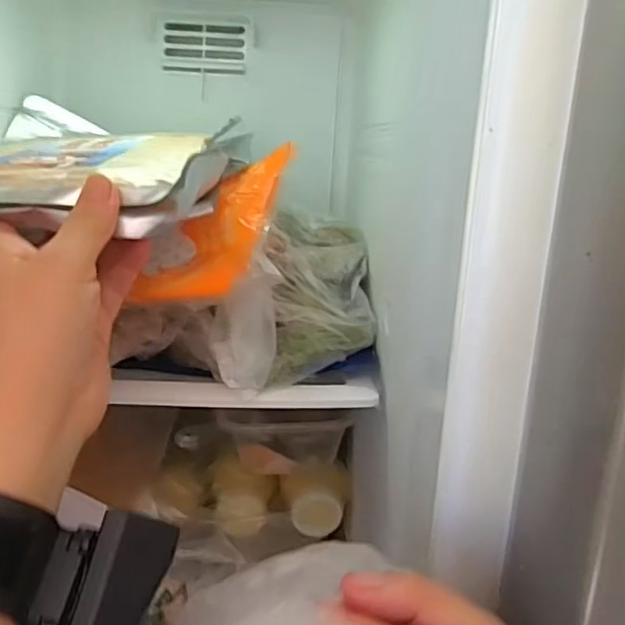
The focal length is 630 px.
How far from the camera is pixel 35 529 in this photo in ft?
0.725

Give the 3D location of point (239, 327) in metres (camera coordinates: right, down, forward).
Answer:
(-0.047, 0.009, 0.392)

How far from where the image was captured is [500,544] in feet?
0.898

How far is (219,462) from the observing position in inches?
21.72

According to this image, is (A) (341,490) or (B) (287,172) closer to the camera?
(A) (341,490)

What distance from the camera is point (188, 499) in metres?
0.514

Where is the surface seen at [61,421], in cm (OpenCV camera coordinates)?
(-10.2, 4.4, 25.2)

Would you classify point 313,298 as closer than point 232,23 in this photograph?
Yes

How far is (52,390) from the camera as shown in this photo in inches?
9.74

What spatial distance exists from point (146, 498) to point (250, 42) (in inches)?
16.85

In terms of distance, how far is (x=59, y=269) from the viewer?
0.259 meters

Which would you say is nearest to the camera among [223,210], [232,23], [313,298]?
[223,210]

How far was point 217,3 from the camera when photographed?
59.8 centimetres

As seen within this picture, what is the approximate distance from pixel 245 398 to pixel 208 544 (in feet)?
0.608

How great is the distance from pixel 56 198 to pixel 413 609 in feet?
0.791

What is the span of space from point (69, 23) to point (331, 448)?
0.461m

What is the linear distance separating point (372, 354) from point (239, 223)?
5.05 inches

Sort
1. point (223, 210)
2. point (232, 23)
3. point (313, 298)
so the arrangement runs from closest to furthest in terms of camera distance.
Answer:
point (223, 210), point (313, 298), point (232, 23)

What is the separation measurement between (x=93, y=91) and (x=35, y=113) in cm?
8.6

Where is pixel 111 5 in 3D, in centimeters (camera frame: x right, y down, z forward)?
(-19.2, -29.2, 58.8)

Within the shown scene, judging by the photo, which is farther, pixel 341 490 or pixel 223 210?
pixel 341 490

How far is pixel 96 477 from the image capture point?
1.558 feet

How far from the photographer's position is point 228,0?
1.958 feet
